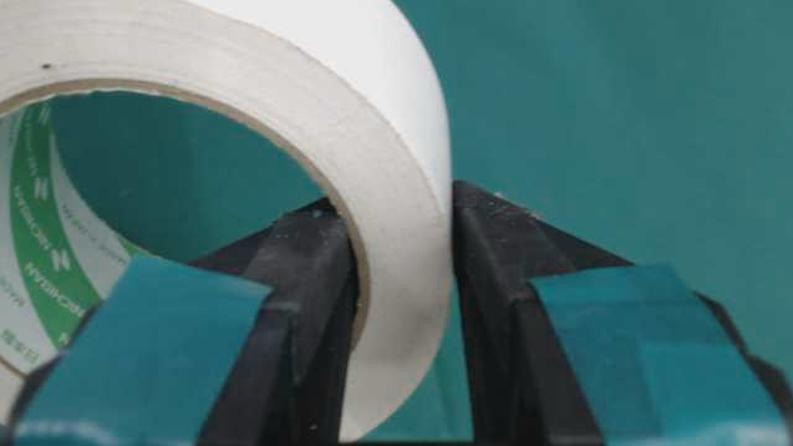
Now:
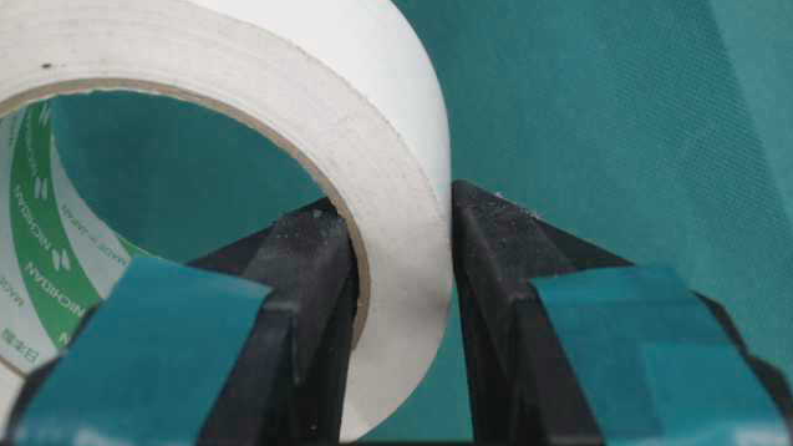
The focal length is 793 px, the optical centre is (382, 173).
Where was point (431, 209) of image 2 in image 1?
moved
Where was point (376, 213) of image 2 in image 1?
moved
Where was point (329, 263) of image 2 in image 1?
on the gripper
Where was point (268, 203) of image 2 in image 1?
[589, 99]
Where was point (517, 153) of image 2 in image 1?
[790, 93]
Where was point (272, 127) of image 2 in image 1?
moved
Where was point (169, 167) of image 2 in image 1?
[519, 60]
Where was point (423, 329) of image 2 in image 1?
moved
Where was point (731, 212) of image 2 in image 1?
out of view
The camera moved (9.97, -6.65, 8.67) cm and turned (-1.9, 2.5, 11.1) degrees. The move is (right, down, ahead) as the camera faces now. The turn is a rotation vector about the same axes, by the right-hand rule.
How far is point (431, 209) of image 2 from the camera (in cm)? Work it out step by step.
Match in image 1: it moved, so can't triangulate
Depth ≈ 12.6 cm
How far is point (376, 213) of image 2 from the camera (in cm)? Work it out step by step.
Match in image 1: it moved, so can't triangulate
Depth ≈ 12.7 cm
